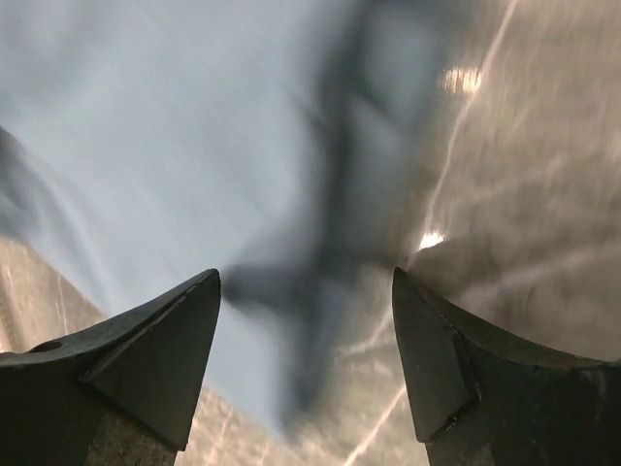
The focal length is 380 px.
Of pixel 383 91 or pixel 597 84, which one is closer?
pixel 597 84

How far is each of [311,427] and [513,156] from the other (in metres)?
0.173

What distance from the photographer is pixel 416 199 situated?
13.6 cm

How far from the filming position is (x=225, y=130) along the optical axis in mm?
175

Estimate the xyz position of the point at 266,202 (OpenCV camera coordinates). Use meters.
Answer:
(-0.024, -0.013, 0.176)

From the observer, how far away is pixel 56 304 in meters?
0.378

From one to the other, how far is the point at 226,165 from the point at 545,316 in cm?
14.4

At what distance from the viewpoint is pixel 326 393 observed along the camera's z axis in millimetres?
194

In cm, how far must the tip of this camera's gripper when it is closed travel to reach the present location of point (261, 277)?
4.8

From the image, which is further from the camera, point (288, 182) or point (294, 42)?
point (288, 182)

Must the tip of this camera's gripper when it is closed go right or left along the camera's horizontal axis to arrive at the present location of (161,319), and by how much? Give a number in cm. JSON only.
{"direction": "left", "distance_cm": 3.4}

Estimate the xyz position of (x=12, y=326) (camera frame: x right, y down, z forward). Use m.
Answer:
(-0.409, 0.128, 0.504)

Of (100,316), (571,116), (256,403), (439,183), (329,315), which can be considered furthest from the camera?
(100,316)

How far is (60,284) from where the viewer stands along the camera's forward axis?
0.355 meters

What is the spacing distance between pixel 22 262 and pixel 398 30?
0.447m

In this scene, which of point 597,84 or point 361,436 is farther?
point 361,436

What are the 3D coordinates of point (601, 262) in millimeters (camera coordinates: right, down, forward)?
(82, 9, 110)

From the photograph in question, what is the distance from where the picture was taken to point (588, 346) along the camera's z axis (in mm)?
119

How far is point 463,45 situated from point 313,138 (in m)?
0.062

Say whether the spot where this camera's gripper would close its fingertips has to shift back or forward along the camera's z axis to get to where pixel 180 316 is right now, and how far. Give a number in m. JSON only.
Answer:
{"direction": "back", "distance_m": 0.042}

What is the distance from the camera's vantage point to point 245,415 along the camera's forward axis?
24.3 cm

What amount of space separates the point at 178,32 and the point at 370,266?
13.5 centimetres

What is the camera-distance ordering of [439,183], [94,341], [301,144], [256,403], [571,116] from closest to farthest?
[94,341], [571,116], [439,183], [301,144], [256,403]

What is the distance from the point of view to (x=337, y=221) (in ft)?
0.517

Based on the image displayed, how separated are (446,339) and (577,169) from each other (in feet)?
0.213

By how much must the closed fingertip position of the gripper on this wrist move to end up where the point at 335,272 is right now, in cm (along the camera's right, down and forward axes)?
(1.3, 0.0, 1.7)

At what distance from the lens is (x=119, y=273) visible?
0.279 meters
